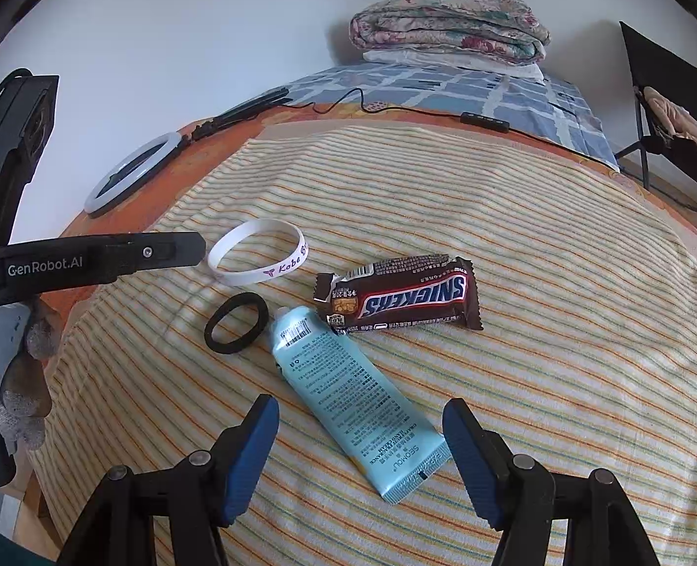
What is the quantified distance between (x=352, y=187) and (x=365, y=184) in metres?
0.011

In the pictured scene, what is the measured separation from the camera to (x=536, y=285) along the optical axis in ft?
0.506

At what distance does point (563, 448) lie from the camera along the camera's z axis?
0.096 meters

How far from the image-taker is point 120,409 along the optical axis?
0.462 feet

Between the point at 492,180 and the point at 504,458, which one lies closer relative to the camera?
the point at 504,458

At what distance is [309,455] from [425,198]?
0.186 meters

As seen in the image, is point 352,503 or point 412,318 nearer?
point 352,503

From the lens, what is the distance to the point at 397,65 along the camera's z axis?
89.0cm

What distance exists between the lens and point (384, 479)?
0.340 ft

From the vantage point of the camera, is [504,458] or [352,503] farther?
[352,503]

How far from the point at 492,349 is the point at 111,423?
23.3cm

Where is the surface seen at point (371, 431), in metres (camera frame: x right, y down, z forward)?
(0.010, 0.062, 0.115)

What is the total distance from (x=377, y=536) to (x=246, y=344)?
116 millimetres

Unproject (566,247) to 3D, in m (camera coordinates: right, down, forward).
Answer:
(0.148, -0.029, 0.168)

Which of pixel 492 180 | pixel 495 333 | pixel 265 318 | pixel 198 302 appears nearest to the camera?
pixel 495 333

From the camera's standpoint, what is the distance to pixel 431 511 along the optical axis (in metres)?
0.093

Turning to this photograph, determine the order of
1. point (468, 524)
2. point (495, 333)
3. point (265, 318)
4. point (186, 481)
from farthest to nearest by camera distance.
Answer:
point (265, 318), point (495, 333), point (468, 524), point (186, 481)

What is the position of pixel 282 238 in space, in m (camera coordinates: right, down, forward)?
(-0.046, -0.032, 0.208)

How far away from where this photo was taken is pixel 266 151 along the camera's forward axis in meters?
0.325

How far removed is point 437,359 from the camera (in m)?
0.137

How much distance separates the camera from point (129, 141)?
1.829ft

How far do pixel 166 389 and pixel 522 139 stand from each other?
1.512 ft

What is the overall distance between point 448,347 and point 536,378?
0.048 meters
